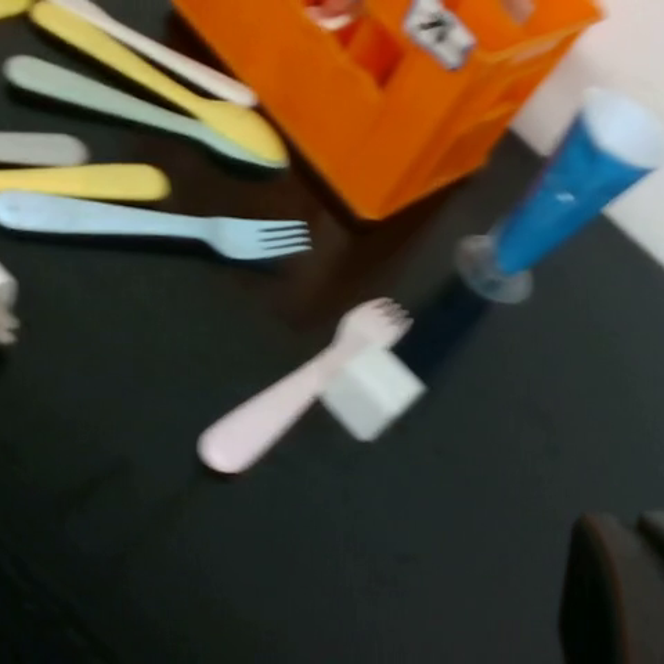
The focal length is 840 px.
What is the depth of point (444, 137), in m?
0.472
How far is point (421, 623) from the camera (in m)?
0.375
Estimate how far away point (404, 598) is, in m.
0.378
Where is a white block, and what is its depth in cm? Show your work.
Location: (374, 388)
Endpoints: (341, 422), (401, 362)
Apparent size = √((401 − 341)² + (422 − 362)²) = 85 px
Real size ≈ 4.1 cm
Distance from the camera = focal length × real size ÷ apparent size = 840 × 4.1 ÷ 85 = 40.5 cm
